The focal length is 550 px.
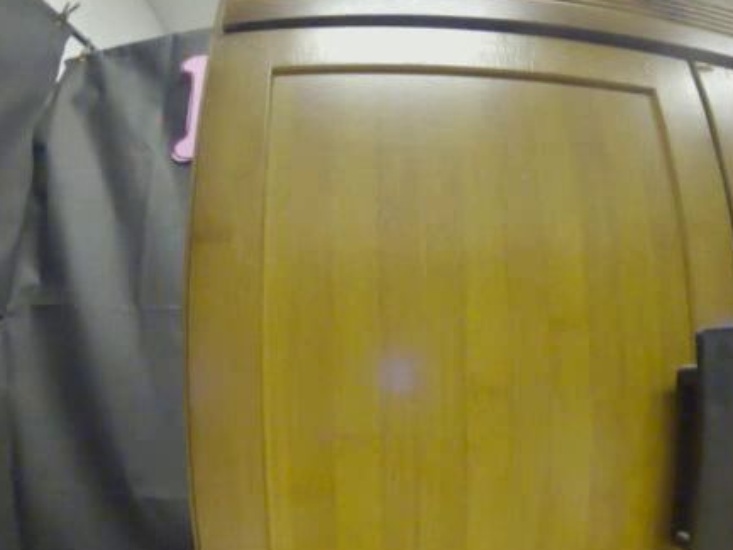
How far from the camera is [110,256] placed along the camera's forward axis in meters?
0.924

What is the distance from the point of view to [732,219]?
7.88 inches

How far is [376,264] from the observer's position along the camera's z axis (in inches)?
7.55

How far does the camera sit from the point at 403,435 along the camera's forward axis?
7.10 inches

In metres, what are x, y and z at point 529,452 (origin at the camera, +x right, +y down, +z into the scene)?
(0.059, 0.072, 0.180)

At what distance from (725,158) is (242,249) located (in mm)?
213

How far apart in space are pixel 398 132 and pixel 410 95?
2.0 centimetres

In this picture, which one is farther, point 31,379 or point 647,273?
point 31,379

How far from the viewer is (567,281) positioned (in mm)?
193

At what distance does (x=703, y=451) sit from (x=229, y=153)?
22.4 cm

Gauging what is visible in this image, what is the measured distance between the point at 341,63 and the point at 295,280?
0.105 meters

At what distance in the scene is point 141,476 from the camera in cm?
78.9

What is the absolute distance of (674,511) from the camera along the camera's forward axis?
0.584 ft

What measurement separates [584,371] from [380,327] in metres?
0.079

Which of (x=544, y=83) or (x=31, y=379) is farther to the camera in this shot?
(x=31, y=379)

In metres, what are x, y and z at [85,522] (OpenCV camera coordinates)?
(-0.478, 0.458, 0.732)

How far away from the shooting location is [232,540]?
0.171 meters

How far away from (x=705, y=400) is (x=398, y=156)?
15.8 cm

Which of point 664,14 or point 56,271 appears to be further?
point 56,271

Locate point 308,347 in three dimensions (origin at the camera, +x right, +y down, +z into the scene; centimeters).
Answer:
(-2.0, 2.9, 18.5)

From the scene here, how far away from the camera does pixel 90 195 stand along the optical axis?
3.151ft
